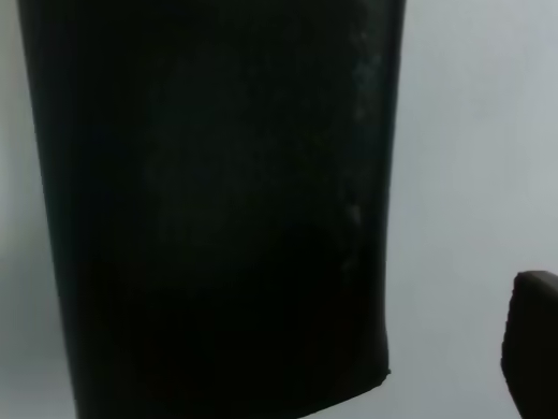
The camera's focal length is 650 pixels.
I need the approach-axis distance from the fingertips to the pouch seen at [215, 177]. Measure in millimeters. Tell me briefly.

Something like 11 millimeters.

How much up-down offset separates the pouch seen at [215, 177] from the TCP's approach line in the tool frame (millimeters)? Answer in a sentence.

Moving 26 millimeters up aligns it.

Which way is the pouch seen at [215, 177] from the fingertips, left or right, and how far (millimeters)? Tell me briefly.

Should be 4 millimeters to the left.

